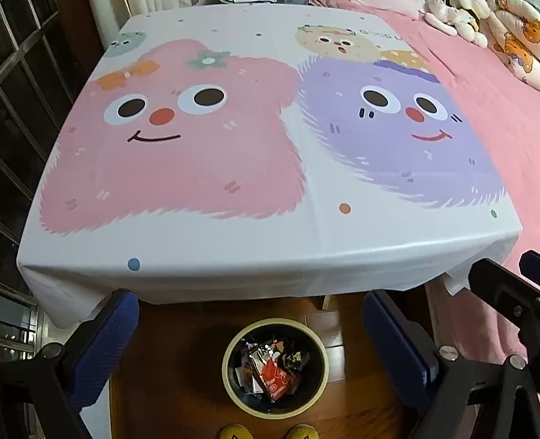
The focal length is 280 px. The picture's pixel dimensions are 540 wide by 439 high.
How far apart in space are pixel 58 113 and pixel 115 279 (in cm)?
65.6

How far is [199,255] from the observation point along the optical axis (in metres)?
0.251

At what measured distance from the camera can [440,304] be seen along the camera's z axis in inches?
22.42

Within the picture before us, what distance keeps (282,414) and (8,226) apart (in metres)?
0.735

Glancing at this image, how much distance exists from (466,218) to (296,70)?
325mm

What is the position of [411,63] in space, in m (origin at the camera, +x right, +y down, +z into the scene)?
(0.296, -0.312, 0.460)

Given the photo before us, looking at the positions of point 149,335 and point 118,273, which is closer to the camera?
point 118,273

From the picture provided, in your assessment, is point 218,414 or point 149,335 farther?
point 149,335

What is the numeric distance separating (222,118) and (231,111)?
0.017m

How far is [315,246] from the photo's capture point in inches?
10.35

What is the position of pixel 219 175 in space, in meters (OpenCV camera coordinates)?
(-0.053, -0.046, 0.294)

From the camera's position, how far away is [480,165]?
13.30 inches

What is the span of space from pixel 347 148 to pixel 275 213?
12.8 centimetres

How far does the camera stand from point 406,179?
31.0cm

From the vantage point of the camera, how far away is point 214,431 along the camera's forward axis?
67.0cm

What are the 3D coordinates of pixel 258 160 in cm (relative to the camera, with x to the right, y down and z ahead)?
(-1.2, -6.4, 30.6)

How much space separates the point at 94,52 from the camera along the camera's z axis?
0.633 meters

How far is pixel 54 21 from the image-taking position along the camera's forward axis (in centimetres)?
46.1

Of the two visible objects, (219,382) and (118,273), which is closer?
(118,273)

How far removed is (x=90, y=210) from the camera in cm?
26.3

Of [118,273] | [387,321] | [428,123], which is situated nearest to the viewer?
[387,321]

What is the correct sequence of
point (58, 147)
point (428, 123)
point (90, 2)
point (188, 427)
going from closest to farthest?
point (58, 147) < point (428, 123) < point (90, 2) < point (188, 427)

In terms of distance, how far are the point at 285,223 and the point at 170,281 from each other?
4.92 inches
